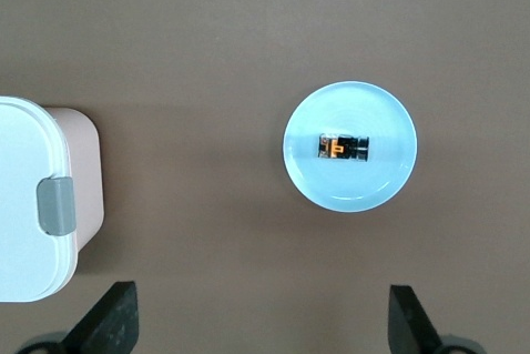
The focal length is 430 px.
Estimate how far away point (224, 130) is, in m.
0.616
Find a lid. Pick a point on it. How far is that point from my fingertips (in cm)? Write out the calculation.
Where the fingertips would meet: pixel (267, 295), depth ≈ 16.4 cm
Lid: pixel (8, 249), depth ≈ 48.3 cm
Ahead = object depth - fingertip depth = 48.3 - 16.4 = 31.9 cm
Right of the fingertips ≈ -31.6 cm
Down from the fingertips ≈ 6.5 cm
Total distance = sqrt(ahead^2 + right^2 + down^2) = sqrt(31.9^2 + (-31.6)^2 + 6.5^2) = 45.4 cm
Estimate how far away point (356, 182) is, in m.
0.618
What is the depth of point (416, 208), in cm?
62.5
